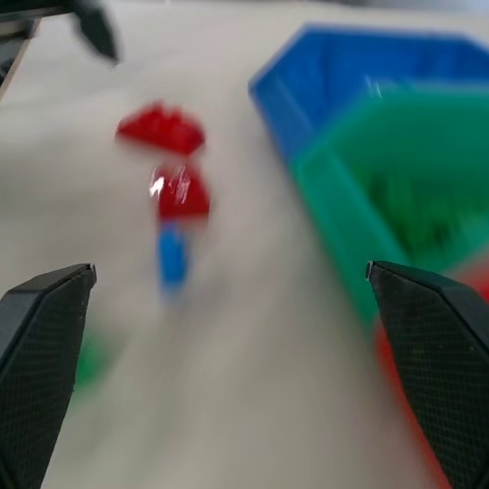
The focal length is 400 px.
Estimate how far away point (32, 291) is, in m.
0.073
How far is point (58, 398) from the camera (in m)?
0.076
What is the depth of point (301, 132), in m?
0.249
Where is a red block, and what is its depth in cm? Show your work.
Location: (171, 129)
Opposite edges: (127, 116), (204, 139)
Span in the image = sqrt((204 - 127)^2 + (139 - 116)^2) = 80 px
Physical span ≈ 6.0 cm
Distance from the camera = focal length * physical span / span in the image = 400 * 6.0 / 80 = 30.0 cm
